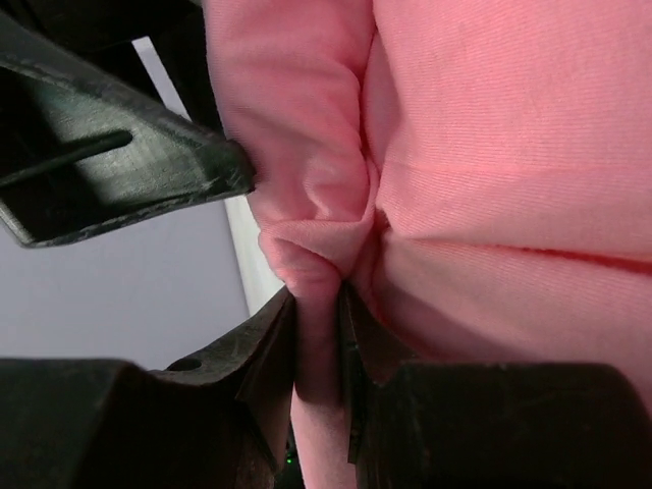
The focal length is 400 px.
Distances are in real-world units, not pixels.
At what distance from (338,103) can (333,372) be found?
0.283ft

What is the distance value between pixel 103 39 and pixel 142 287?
20.99 inches

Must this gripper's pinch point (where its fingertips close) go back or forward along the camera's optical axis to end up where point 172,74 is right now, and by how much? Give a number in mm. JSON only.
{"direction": "forward", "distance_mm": 20}

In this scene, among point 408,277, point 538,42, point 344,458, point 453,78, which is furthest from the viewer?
point 344,458

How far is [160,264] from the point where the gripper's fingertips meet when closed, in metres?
0.550

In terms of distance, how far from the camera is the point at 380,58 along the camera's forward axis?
11.6cm

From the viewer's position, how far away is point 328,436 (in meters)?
0.139

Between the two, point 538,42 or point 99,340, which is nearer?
point 538,42

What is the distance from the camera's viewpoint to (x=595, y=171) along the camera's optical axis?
0.208ft

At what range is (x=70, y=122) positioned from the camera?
11.4cm

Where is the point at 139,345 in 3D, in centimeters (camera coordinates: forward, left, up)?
(62.9, 30.9, -16.4)

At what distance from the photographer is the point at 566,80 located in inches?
2.57

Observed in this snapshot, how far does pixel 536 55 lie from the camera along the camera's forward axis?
0.069m

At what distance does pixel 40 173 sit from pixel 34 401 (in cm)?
12.1

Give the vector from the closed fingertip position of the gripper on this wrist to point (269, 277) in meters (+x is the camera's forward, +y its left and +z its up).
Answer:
(0.250, 0.059, -0.017)

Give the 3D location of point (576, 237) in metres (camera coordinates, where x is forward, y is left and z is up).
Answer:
(0.068, -0.041, 0.001)

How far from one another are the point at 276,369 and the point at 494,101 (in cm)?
8.2

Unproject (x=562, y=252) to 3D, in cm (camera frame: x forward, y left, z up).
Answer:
(7.3, -4.2, -0.2)

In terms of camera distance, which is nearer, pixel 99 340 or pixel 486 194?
pixel 486 194

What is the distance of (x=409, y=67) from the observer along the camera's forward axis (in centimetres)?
10.4

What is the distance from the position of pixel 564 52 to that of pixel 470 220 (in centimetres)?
3.6

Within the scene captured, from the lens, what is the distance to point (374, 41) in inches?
4.67

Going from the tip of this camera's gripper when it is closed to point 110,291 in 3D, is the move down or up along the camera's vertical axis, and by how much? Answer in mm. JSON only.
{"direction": "down", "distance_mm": 57}

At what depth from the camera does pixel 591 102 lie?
6.2 centimetres

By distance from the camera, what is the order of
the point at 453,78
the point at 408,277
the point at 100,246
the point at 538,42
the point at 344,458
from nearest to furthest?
the point at 538,42 → the point at 453,78 → the point at 408,277 → the point at 344,458 → the point at 100,246

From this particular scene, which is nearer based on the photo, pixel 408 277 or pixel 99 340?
pixel 408 277

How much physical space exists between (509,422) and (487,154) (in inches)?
2.52
